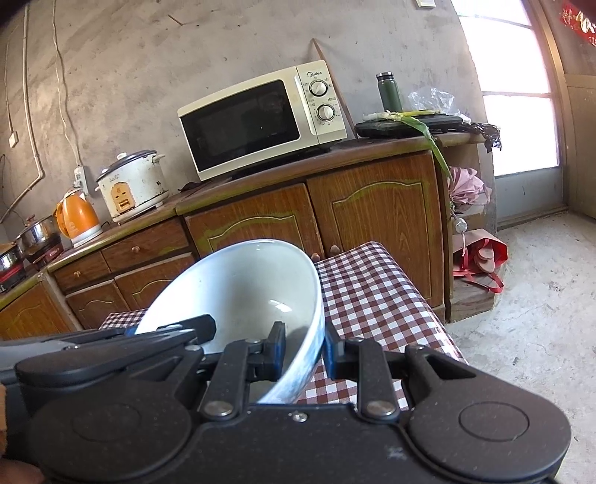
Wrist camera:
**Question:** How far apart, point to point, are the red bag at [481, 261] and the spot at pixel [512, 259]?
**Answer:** approx 37.4 cm

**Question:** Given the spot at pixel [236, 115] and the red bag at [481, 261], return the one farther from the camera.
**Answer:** It would be the red bag at [481, 261].

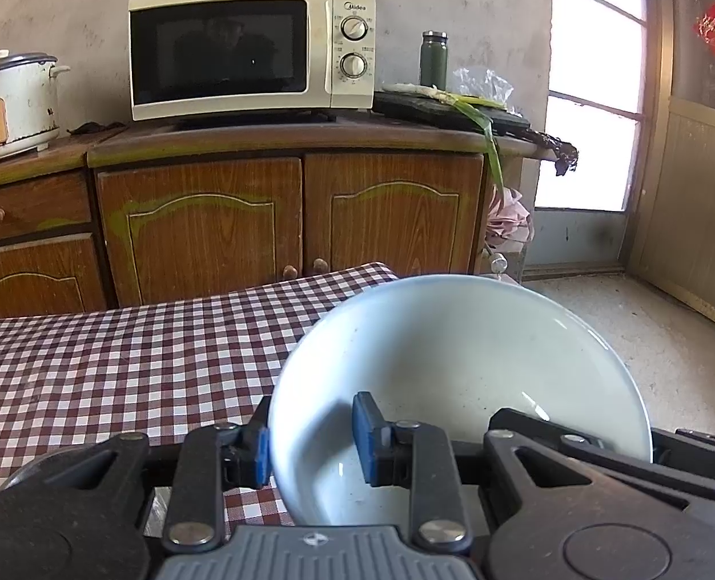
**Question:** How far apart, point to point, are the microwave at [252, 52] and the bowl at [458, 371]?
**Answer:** approx 69.6 cm

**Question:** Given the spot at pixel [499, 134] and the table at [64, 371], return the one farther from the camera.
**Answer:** It would be the spot at pixel [499, 134].

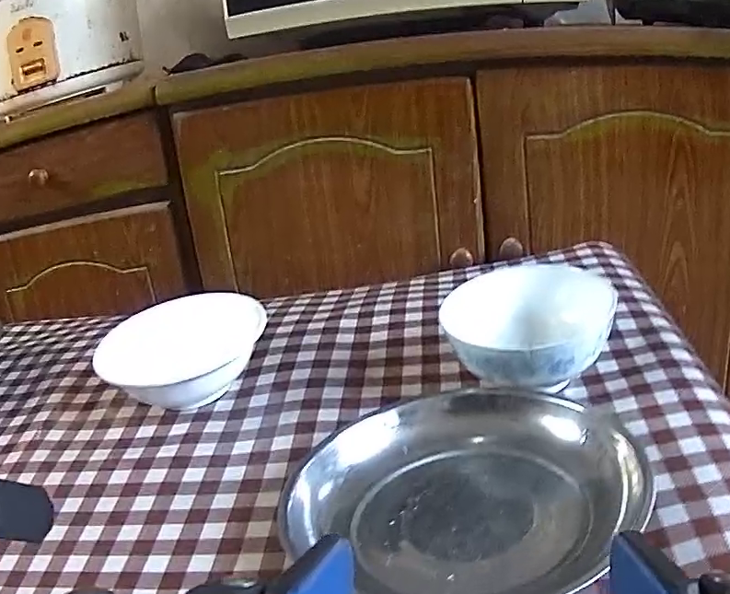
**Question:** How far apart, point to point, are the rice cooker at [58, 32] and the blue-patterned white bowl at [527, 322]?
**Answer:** approx 84.8 cm

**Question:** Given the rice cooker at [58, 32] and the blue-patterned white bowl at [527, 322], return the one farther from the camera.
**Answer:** It would be the rice cooker.

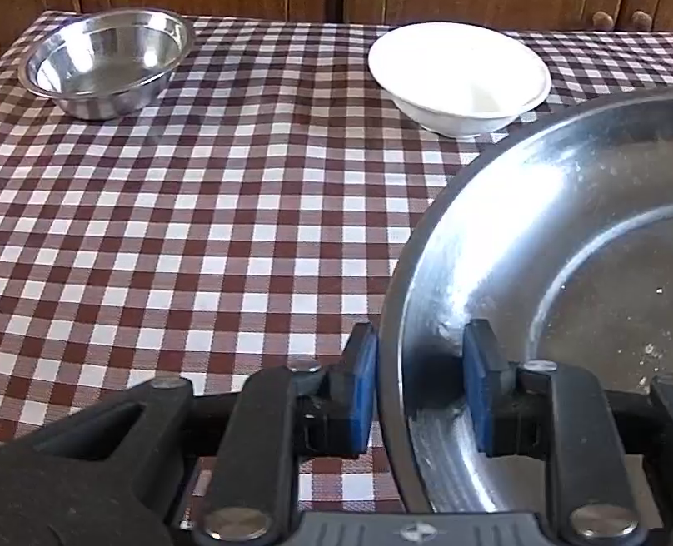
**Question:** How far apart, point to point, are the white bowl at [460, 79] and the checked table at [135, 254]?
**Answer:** approx 32.4 cm

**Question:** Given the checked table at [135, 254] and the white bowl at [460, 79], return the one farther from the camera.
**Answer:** It would be the white bowl.

